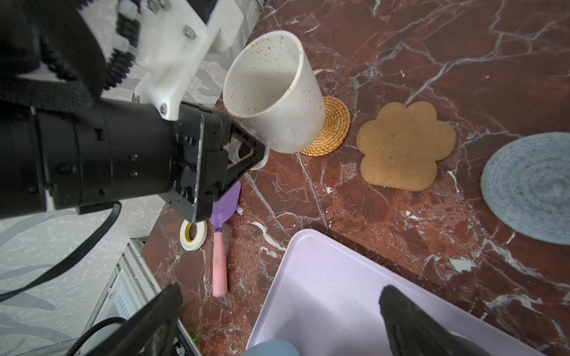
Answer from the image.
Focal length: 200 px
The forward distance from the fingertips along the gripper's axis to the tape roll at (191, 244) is 10 inches.
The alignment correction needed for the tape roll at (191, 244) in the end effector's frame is 7 inches left and 9 inches down.
